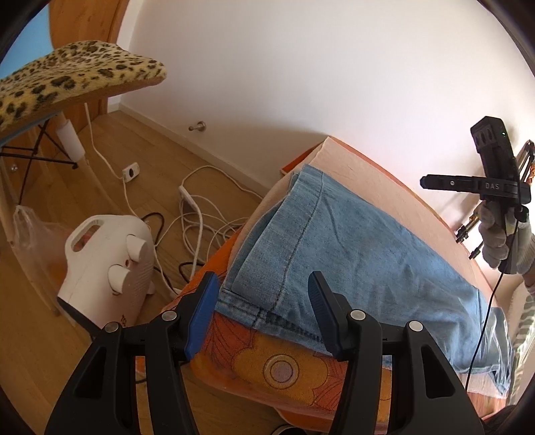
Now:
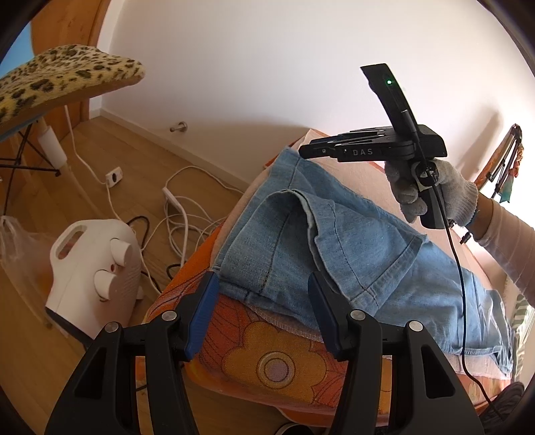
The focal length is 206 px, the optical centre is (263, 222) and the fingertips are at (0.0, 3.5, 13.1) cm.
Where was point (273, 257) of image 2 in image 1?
[286, 272]
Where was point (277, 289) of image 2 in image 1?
[288, 307]
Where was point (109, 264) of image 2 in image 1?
[124, 259]
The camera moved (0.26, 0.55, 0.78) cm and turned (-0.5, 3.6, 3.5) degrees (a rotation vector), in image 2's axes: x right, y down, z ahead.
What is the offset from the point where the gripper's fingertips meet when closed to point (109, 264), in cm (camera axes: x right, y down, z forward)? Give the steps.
Same point in image 1: (124, 259)
Lens distortion: too large to triangulate
Estimated depth ≈ 21.9 cm
Right of the camera ≈ -21.0 cm
Down from the camera ≈ 5.7 cm
Offset = (right, down, depth) - fingertips = (-21.0, 5.7, 21.9) - (0.0, 3.5, 13.1) = (-21.0, 2.2, 8.8) cm
Between the fingers? no
